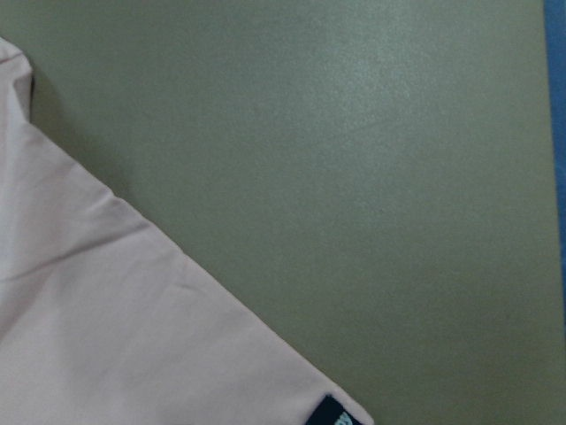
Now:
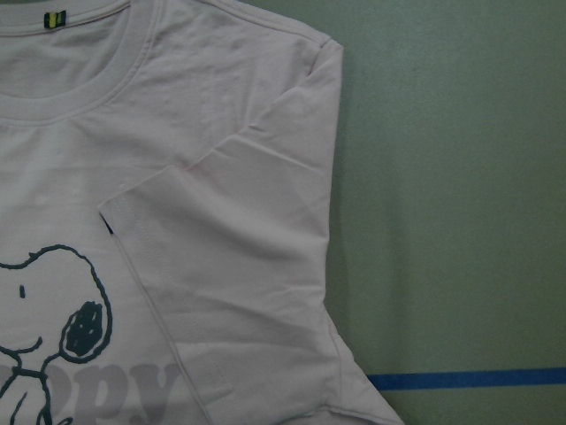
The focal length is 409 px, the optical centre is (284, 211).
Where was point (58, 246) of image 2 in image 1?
out of view
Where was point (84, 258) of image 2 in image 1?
out of view
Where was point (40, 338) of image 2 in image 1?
out of view
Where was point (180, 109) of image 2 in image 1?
out of view
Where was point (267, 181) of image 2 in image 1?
out of view
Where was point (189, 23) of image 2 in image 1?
out of view
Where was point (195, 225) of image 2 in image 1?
out of view
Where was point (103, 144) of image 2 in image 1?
out of view
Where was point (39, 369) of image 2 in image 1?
out of view
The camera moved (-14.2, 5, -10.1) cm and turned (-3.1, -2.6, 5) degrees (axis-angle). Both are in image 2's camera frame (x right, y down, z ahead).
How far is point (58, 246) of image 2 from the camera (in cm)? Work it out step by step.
Match in image 1: out of view, so can't triangulate
Depth by eye ≈ 28.0 cm
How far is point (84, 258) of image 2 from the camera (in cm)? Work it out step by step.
Match in image 1: out of view, so can't triangulate
Depth by eye ≈ 27.8 cm
